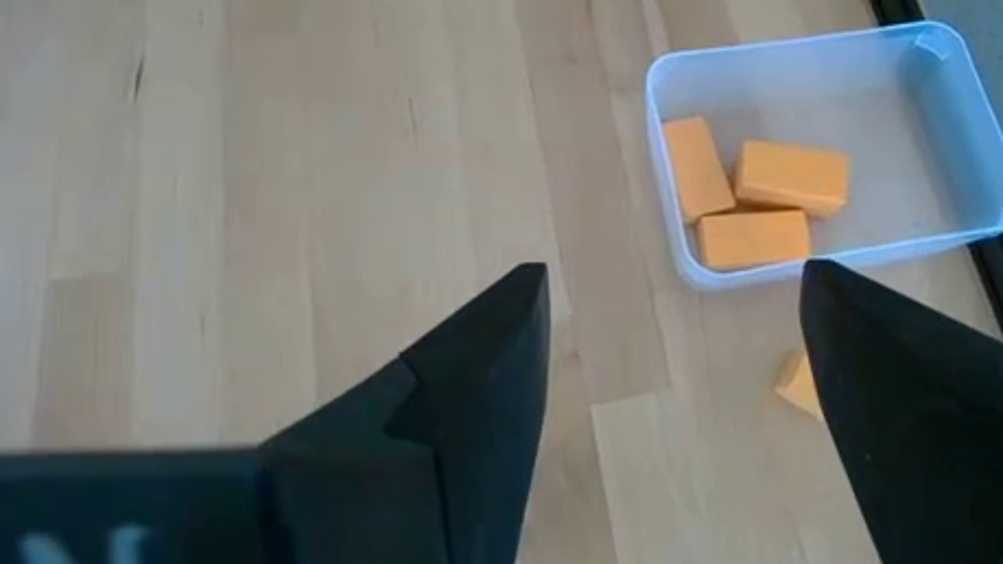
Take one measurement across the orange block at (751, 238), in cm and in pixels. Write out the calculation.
Real size ≈ 6.2 cm
Opposite edges: (700, 244), (806, 232)
Size in the image = √((806 - 700)² + (244 - 232)²) = 107 px
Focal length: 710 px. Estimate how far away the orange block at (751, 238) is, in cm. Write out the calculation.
Distance = focal length × real size / size in the image = 710 × 6.2 / 107 = 41.1 cm
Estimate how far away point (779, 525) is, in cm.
37.0
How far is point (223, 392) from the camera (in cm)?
37.8
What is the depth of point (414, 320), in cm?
39.9
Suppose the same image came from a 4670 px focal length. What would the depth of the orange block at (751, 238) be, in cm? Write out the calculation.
Distance = focal length × real size / size in the image = 4670 × 6.2 / 107 = 270.6 cm
